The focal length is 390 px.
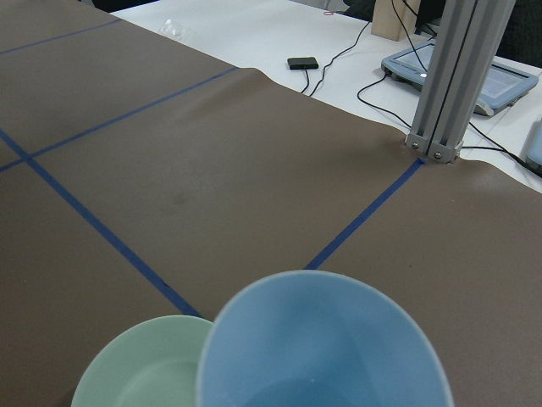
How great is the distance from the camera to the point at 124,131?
0.580 m

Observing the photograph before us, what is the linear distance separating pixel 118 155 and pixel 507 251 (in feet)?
1.605

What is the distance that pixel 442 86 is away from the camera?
0.472m

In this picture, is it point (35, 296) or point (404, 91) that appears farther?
point (404, 91)

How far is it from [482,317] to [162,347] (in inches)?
11.04

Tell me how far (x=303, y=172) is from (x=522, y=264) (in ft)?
0.858

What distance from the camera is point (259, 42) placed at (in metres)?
1.121

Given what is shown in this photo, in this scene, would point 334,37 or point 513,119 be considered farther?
point 334,37

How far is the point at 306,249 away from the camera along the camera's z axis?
0.411m

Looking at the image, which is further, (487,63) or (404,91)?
(404,91)

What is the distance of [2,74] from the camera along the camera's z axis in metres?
0.724

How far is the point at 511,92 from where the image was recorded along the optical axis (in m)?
0.828

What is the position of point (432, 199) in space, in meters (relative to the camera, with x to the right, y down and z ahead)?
(0.193, -0.003, 0.469)

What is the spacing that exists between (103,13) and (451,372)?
42.00 inches

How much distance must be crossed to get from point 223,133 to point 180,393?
0.372 m

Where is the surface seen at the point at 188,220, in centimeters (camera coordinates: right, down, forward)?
(-9.4, 2.1, 44.3)

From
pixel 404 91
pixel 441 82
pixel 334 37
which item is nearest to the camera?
pixel 441 82

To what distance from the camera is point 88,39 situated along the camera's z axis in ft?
2.792

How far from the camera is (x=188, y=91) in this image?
26.63 inches

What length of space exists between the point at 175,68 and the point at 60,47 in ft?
0.932

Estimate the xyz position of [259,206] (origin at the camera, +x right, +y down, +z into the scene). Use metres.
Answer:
(-0.014, 0.005, 0.461)

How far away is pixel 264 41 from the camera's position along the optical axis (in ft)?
3.715

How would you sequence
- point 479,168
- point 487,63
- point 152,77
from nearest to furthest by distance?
point 487,63 < point 479,168 < point 152,77
